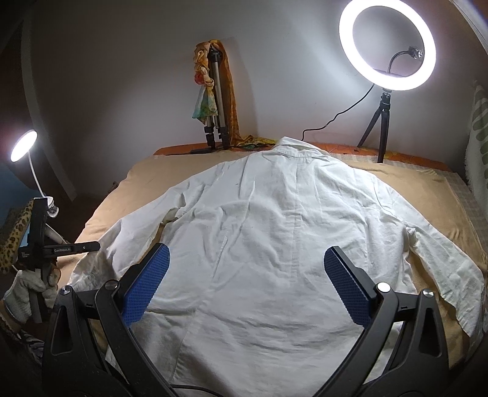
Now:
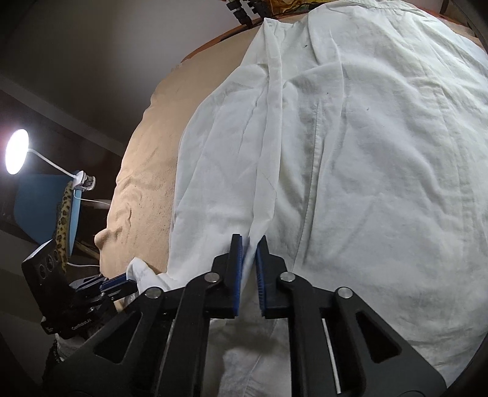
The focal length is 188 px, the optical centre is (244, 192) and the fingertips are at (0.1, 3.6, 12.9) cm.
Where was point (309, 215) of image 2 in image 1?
[215, 267]
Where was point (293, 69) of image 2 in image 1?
[224, 198]
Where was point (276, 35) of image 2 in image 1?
[223, 171]
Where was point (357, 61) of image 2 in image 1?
[258, 201]
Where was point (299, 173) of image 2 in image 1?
[214, 251]
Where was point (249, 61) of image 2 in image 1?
[202, 182]
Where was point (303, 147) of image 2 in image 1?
[218, 240]
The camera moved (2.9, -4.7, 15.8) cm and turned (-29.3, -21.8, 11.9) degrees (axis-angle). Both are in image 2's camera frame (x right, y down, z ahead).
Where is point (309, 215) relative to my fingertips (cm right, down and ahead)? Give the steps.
Same point in image 1: (215, 267)
Lens distortion: too large to triangulate
Estimated depth ~ 11.2 cm
Right of the camera = (x - centre x) * depth / focal length = (309 - 244) * 11.2 / 188 = 3.9 cm
Down from the camera = (y - centre y) * depth / focal length = (215 - 192) * 11.2 / 188 = 1.4 cm
From the fingertips = (right, down, depth) - fingertips = (3.9, 1.4, 11.2) - (0.1, 3.6, 12.9) = (3.8, -2.2, -1.7) cm
Is that point where the fingertips would close? no
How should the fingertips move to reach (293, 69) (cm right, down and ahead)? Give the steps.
Same point in image 1: (224, 198)
Lens distortion: too large to triangulate
Estimated depth ~ 15.4 cm
Right of the camera ~ 4.9 cm
Down from the camera ~ -12.3 cm
From the fingertips = (right, down, depth) - fingertips = (4.9, -12.3, 15.4) - (0.1, 3.6, 12.9) = (4.8, -15.9, 2.5) cm
Is that point where the fingertips would close? no
